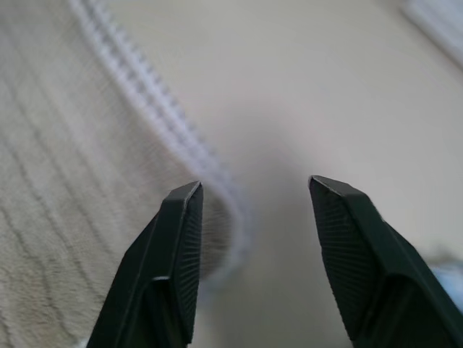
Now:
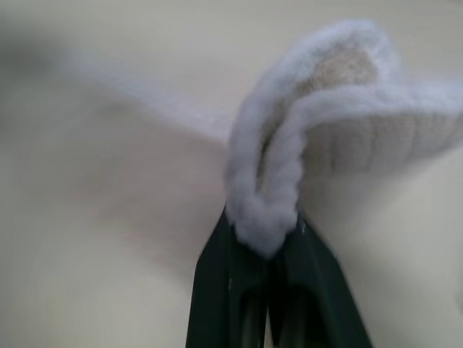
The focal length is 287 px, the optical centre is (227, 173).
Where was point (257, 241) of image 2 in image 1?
moved
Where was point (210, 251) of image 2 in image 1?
on the gripper
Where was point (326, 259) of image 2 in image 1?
on the gripper
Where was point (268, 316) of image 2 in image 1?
on the gripper
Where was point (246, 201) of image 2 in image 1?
moved
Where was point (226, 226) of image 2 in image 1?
on the gripper
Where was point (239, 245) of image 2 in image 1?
on the gripper
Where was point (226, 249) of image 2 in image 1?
on the gripper
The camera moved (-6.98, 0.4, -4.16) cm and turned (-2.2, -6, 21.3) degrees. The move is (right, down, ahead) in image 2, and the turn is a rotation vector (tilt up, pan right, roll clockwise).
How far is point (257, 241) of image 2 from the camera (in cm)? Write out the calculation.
Same point in image 1: it moved, so can't triangulate
Estimated depth ≈ 6.3 cm
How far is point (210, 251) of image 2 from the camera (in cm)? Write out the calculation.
Same point in image 1: it moves with the camera, so can't triangulate
Estimated depth ≈ 6.3 cm
